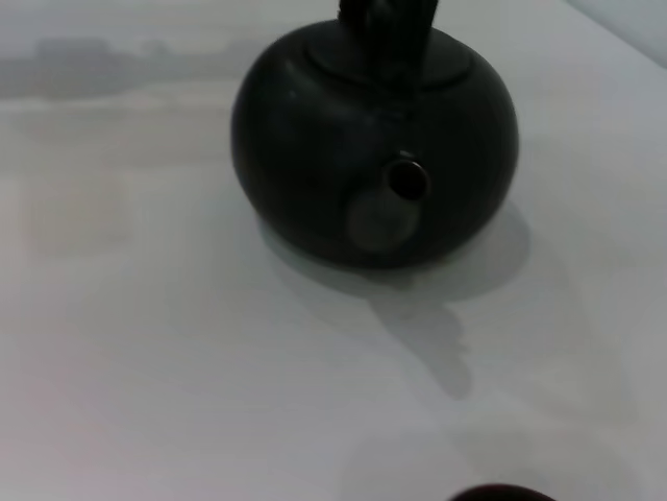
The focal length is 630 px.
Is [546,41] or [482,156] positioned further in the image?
[546,41]

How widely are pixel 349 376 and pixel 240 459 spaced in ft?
0.168

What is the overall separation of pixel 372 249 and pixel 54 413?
0.125 metres

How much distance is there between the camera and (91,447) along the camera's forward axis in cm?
20.5

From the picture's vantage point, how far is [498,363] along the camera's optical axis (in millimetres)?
248

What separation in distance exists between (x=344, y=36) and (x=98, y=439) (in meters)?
0.178

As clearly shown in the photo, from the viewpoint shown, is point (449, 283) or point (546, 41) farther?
point (546, 41)

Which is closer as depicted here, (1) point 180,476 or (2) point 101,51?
(1) point 180,476

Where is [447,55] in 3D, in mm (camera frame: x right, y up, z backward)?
(43, 79, -257)

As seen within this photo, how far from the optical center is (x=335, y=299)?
0.267 meters

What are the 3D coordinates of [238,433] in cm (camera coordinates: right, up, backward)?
(-3.4, -6.1, -21.3)

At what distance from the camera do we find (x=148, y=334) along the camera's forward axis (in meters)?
0.243

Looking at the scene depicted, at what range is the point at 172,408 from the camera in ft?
0.718

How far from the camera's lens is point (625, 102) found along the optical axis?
0.439 meters

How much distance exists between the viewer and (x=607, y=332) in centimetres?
26.6

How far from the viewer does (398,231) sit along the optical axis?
0.219 meters

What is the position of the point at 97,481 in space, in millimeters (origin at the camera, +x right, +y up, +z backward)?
(-75, -71, -196)

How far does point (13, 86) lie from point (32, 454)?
0.260 meters

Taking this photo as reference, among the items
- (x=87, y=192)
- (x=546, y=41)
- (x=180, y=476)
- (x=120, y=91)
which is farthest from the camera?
(x=546, y=41)

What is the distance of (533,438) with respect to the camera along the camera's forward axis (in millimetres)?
223

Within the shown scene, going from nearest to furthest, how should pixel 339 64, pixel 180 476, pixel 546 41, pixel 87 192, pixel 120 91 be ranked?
pixel 180 476 < pixel 339 64 < pixel 87 192 < pixel 120 91 < pixel 546 41

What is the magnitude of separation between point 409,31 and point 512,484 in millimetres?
159

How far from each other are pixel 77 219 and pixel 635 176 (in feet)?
0.982
